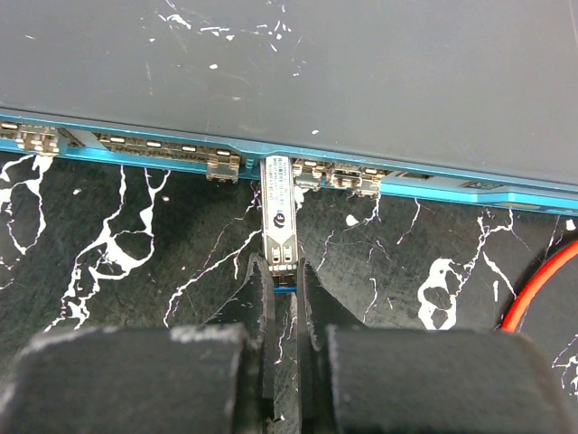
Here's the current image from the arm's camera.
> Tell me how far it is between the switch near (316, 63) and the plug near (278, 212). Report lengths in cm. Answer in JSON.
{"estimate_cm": 6.2}
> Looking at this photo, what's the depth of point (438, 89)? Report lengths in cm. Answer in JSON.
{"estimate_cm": 15.1}
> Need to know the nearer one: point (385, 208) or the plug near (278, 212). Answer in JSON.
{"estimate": "plug near (278, 212)"}
